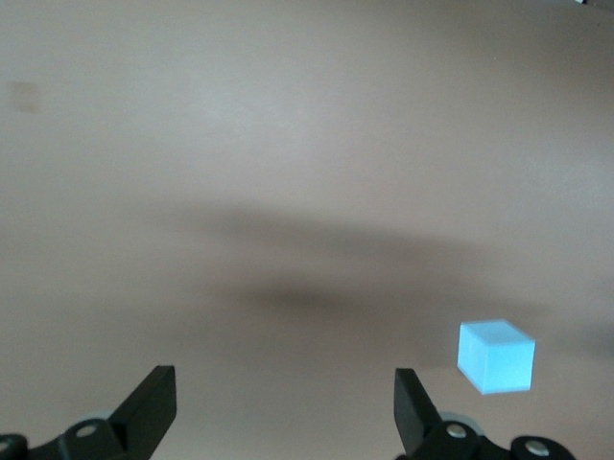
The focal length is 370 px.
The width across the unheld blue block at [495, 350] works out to 85mm.
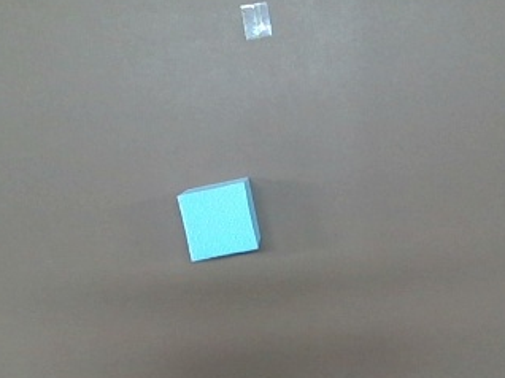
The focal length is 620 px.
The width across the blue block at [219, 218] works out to 65mm.
